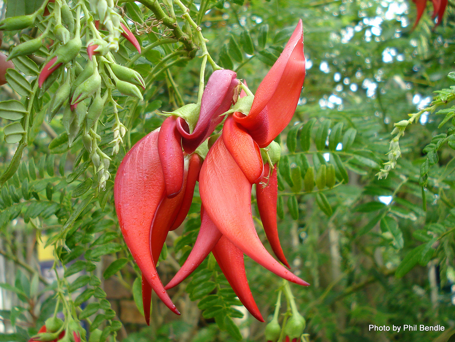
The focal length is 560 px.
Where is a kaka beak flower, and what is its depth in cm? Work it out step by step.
Pixel: (165, 182)
Endpoints: (147, 323), (216, 72)
Apparent span = √((216 - 147)² + (323 - 72)²) = 260 px
Actual span ≈ 8.5 cm
Depth = focal length × actual span / apparent span = 560 × 8.5 / 260 = 18.3 cm
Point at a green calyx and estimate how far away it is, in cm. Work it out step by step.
Pixel: (187, 114)
Endpoints: (163, 111), (198, 116)
Apparent span = √((198 - 163)² + (116 - 111)²) = 35 px
Actual span ≈ 1.2 cm
Depth = focal length × actual span / apparent span = 560 × 1.2 / 35 = 19.2 cm
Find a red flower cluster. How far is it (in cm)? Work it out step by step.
Pixel: (219, 179)
Endpoints: (146, 320), (301, 20)
Apparent span = √((301 - 146)² + (320 - 20)²) = 338 px
Actual span ≈ 10.8 cm
Depth = focal length × actual span / apparent span = 560 × 10.8 / 338 = 17.9 cm
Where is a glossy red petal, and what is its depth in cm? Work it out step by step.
Pixel: (141, 206)
Endpoints: (137, 143), (171, 310)
Apparent span = √((171 - 137)² + (310 - 143)²) = 170 px
Actual span ≈ 5.4 cm
Depth = focal length × actual span / apparent span = 560 × 5.4 / 170 = 17.8 cm
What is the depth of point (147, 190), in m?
0.179
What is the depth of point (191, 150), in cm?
19.0
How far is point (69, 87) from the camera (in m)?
0.179
